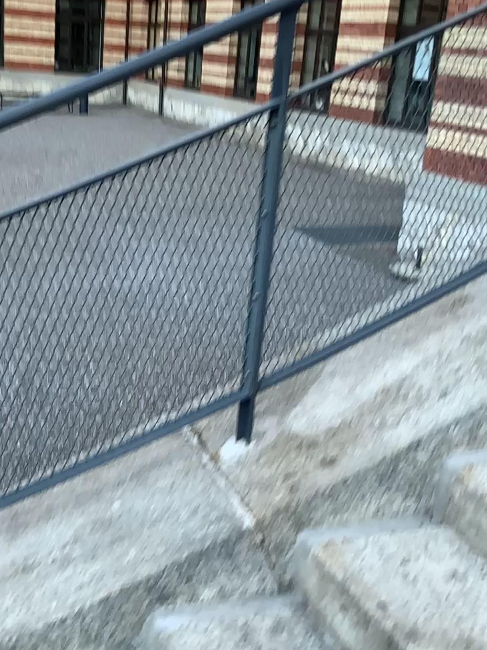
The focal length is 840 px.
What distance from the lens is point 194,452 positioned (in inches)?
79.7

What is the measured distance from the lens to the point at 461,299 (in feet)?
7.43

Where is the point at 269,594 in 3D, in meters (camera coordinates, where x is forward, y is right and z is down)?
(1.74, 0.05, 0.56)

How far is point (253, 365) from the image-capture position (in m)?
1.96

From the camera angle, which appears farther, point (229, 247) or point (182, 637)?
point (229, 247)

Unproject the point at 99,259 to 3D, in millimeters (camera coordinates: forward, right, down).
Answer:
(1740, -302, -137)

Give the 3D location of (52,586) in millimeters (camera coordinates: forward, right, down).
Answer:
(1722, -396, 542)

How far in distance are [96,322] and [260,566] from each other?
62cm

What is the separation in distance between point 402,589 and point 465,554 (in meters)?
0.18

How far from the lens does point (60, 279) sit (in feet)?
5.67

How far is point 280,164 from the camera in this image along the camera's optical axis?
1.79 meters

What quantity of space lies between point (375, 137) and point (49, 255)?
29.9 inches

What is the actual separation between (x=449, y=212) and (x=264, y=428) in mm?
681

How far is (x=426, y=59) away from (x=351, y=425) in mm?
821

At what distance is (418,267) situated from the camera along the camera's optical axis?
2041mm

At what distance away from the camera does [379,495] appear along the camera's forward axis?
5.99 feet

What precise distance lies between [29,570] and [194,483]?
40cm

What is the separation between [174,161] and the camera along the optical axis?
5.65ft

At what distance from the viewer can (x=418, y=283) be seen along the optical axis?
6.79 ft
